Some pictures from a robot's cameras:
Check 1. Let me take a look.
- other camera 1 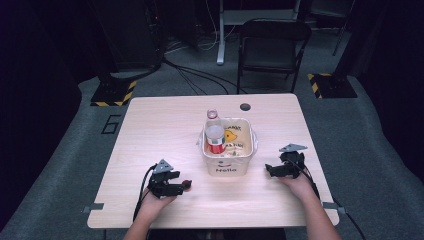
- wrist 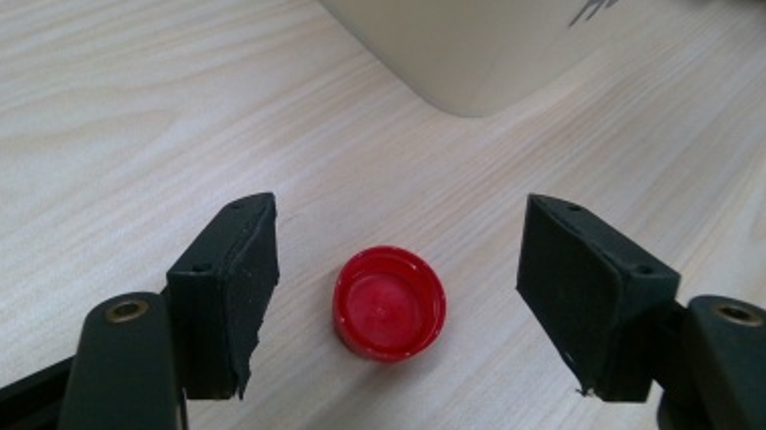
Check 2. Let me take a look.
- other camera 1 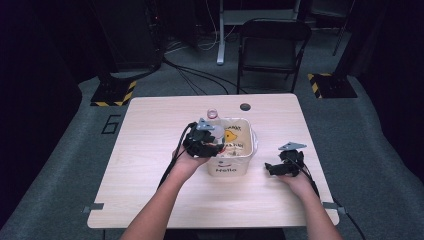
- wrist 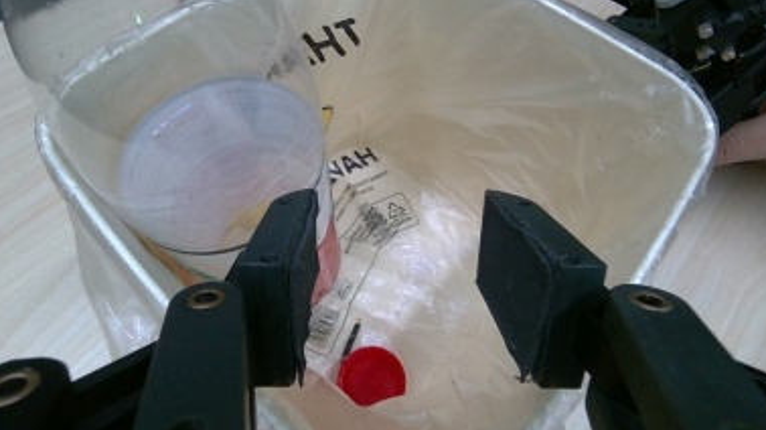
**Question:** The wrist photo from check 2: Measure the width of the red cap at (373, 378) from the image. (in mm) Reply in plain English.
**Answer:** A gripper closing on the red cap at (373, 378) needs an opening of about 31mm.

